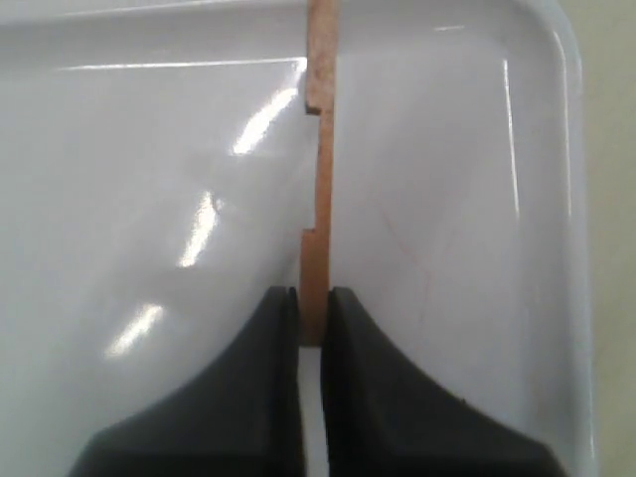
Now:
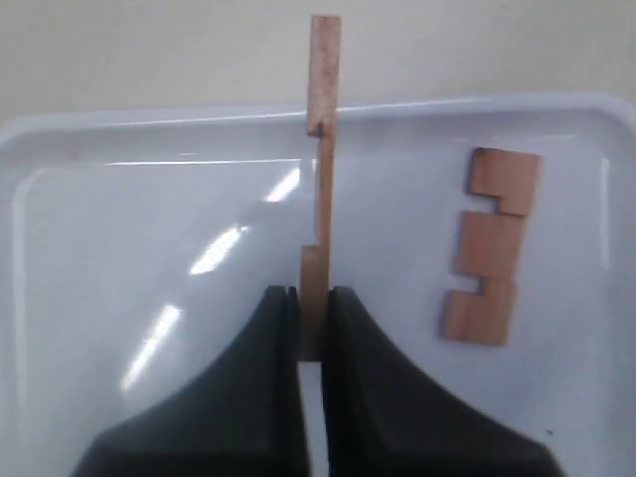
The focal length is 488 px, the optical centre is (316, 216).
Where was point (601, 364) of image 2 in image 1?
[507, 317]
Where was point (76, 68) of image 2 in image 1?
out of view
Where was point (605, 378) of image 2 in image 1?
[512, 333]
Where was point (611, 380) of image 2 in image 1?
[520, 336]
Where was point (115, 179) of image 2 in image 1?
out of view
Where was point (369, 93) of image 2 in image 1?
out of view
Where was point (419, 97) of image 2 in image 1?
out of view
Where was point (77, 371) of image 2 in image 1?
out of view
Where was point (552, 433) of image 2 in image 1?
hidden
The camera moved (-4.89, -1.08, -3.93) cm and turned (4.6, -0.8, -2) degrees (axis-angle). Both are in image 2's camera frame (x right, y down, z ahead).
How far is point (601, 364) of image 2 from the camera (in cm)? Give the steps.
In image 1: (507, 317)
Lens distortion: small
Corrected for the turn = (507, 317) rotated by (-4.6, 0.8, 2) degrees = (515, 366)
Disparity in x = 515 - 601 = -86 px
Pixels from centre = 515 - 316 = 199 px
Depth = (focal length * move right - pixels from centre * move ahead) / disparity = (488 * (-4.89) - 199 * (-3.93)) / (-86) = (-2386.32 - (-782.07)) / (-86) = -1604.25 / (-86) = 18.7 cm
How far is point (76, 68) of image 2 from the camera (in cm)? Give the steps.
In image 1: out of view, so can't triangulate
Depth ~ 18.8 cm
